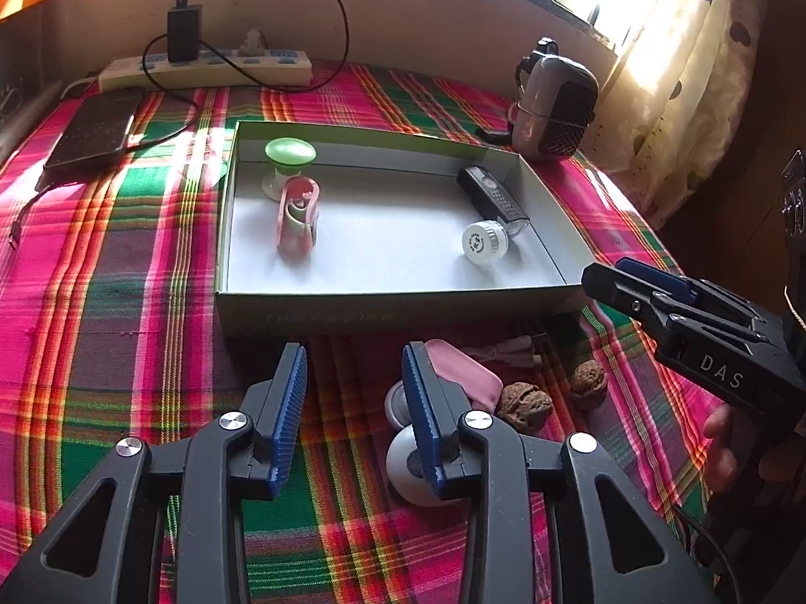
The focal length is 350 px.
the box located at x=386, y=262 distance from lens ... 21.0 cm
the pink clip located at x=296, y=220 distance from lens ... 19.8 cm
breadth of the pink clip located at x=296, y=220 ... 2.3 cm
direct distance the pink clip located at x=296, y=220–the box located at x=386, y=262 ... 5.8 cm
